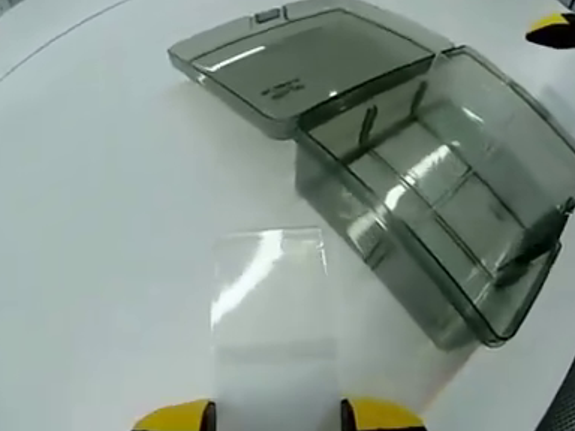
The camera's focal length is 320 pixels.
depth check: the spot at pixel (x=183, y=193) vs the spot at pixel (x=316, y=150), which is farther
A) the spot at pixel (x=316, y=150)
B) the spot at pixel (x=183, y=193)
-> B)
Give the depth of the spot at pixel (x=283, y=71) relative to the camera.
A) 686 mm
B) 340 mm
C) 84 mm
D) 169 mm
-> D)
What's the straight distance from the spot at pixel (x=186, y=301) over to the spot at pixel (x=183, y=193)?
A) 57 mm
B) 32 mm
-> A)
Give the depth of the spot at pixel (x=297, y=377) relative to the camera.
A) 240 mm
B) 117 mm
-> B)
How far is the spot at pixel (x=186, y=301) from me, looking through this camera?
A) 67 mm
B) 131 mm
-> B)
Quick one: depth of the spot at pixel (x=497, y=422)?
A) 105 mm
B) 229 mm
-> A)
